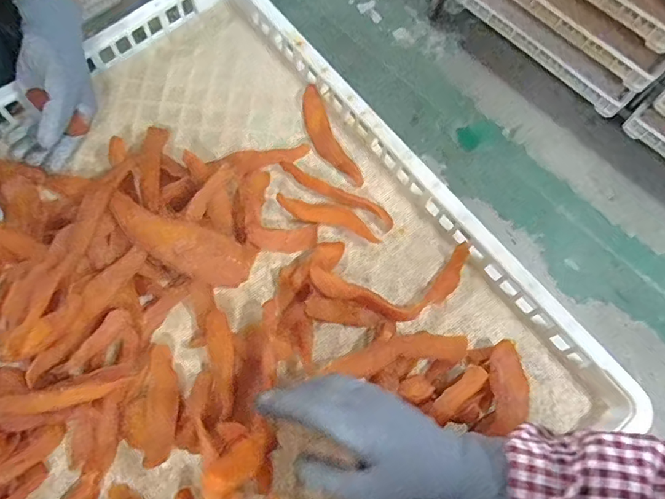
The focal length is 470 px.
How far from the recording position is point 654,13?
0.956m

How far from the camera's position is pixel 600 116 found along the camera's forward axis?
1.286 metres

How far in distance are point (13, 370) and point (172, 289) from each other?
154 millimetres

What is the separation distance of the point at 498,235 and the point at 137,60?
1.119 meters

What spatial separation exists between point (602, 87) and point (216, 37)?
3.434ft

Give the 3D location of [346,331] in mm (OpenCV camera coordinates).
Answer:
(14, 84, 485)

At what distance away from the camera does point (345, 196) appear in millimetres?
515

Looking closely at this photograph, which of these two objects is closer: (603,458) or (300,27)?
(603,458)

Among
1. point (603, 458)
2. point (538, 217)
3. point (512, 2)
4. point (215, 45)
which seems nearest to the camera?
point (603, 458)

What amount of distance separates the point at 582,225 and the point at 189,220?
3.945 feet

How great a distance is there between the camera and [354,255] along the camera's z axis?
0.501m

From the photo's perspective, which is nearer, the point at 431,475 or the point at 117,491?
the point at 431,475

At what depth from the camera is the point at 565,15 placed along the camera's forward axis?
44.16 inches

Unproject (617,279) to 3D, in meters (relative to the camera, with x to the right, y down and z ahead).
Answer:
(0.768, 0.080, 1.276)

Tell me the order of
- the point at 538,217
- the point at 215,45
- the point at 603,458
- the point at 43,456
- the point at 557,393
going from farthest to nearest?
1. the point at 538,217
2. the point at 215,45
3. the point at 557,393
4. the point at 43,456
5. the point at 603,458

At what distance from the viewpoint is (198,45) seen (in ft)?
1.862

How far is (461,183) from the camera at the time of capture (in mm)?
1400

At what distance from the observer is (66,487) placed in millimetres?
413

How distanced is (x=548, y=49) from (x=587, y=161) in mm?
340

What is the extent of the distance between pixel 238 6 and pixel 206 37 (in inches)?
2.14

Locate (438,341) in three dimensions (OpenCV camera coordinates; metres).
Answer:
(0.099, 0.086, 0.443)

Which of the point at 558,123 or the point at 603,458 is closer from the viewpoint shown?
the point at 603,458

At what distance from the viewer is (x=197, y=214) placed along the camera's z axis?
0.468m
